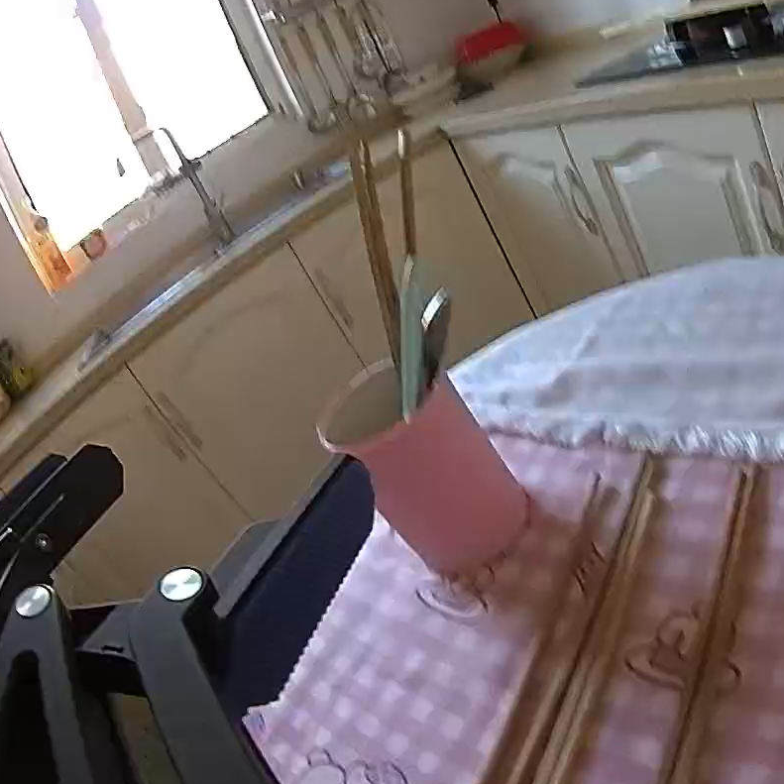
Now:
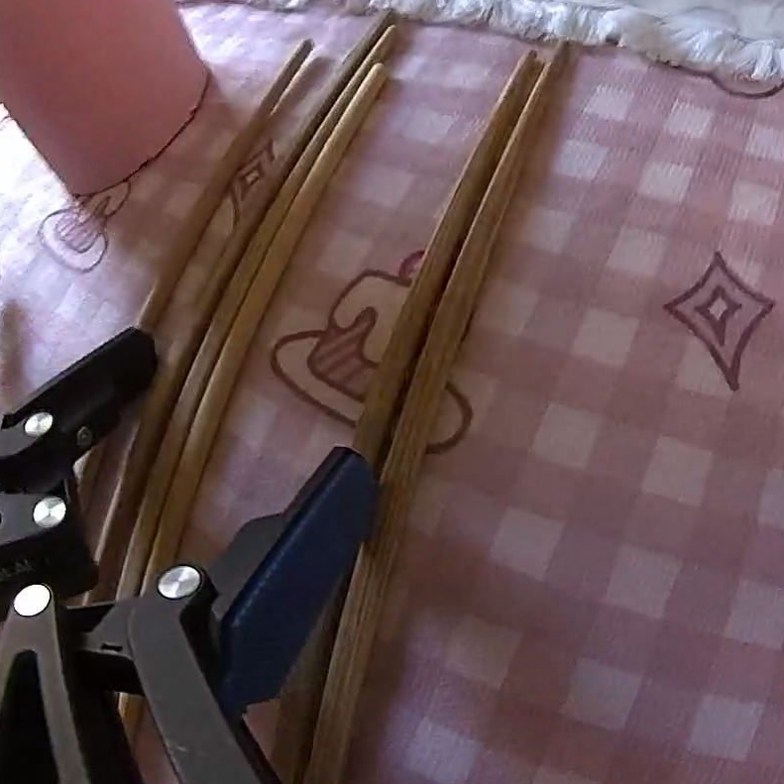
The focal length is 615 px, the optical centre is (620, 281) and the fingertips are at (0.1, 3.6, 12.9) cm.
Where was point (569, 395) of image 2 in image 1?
out of view
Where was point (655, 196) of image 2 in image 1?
out of view
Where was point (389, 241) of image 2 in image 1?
[682, 596]
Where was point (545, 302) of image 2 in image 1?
[771, 615]
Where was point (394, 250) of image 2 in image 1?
[686, 600]
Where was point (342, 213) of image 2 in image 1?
[653, 585]
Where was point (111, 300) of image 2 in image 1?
[500, 639]
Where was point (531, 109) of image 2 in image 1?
[747, 508]
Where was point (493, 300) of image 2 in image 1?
[743, 619]
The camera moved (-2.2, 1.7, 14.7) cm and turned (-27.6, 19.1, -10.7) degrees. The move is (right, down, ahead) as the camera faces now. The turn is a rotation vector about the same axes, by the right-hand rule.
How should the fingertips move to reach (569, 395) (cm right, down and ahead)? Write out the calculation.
In image 1: out of view, so can't triangulate
Depth by eye ≈ 13.0 cm
Right of the camera = (x - centre x) × depth / focal length = (569 - 620) × 13.0 / 615 = -1.1 cm
Down from the camera = (y - centre y) × depth / focal length = (395 - 281) × 13.0 / 615 = 2.4 cm
From the fingertips = (right, down, depth) - fingertips = (-1.1, 2.4, 13.0) - (0.1, 3.6, 12.9) = (-1.2, -1.2, 0.1) cm
Is that point where the fingertips would close? maybe
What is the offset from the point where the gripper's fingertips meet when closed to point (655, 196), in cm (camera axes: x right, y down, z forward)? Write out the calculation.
In image 1: out of view, so can't triangulate
Depth by eye ≈ 15.9 cm
Right of the camera = (x - centre x) × depth / focal length = (655 - 620) × 15.9 / 615 = 0.9 cm
Down from the camera = (y - centre y) × depth / focal length = (196 - 281) × 15.9 / 615 = -2.2 cm
From the fingertips = (right, down, depth) - fingertips = (0.9, -2.2, 15.9) - (0.1, 3.6, 12.9) = (0.8, -5.8, 3.0) cm
Is that point where the fingertips would close? no
